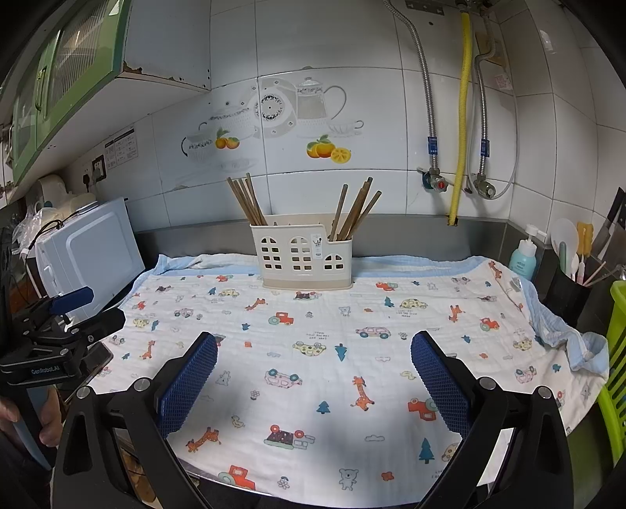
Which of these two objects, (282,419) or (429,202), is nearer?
(282,419)

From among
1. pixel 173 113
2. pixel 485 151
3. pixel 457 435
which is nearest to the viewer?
pixel 457 435

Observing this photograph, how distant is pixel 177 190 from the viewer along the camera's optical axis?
0.57 meters

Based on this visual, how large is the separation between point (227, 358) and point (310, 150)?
17.94 inches

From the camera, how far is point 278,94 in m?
0.44

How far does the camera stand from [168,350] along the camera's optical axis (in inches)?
13.89

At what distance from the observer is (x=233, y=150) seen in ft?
1.69

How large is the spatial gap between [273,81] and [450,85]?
0.41m

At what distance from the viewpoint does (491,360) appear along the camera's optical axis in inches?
10.89

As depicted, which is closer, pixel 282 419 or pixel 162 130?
pixel 282 419

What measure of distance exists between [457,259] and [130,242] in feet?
3.02

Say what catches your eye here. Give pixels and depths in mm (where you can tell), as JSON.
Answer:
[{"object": "green rack", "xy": [618, 352]}, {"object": "white microwave", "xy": [90, 251]}, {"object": "blue bottle", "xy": [524, 259]}, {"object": "cream utensil holder", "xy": [301, 257], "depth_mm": 462}, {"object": "yellow hose", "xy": [462, 118], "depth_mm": 365}, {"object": "patterned cloth", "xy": [333, 352], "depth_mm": 343}]

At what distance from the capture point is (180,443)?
207 millimetres

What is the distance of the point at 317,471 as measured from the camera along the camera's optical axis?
0.19m

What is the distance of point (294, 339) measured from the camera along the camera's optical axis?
37.7 centimetres

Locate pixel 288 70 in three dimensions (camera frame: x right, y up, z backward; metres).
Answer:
(-0.053, 0.442, -0.409)

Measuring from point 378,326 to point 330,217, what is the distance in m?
0.23

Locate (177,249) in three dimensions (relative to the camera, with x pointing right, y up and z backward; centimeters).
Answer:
(-39.9, 5.0, -63.4)
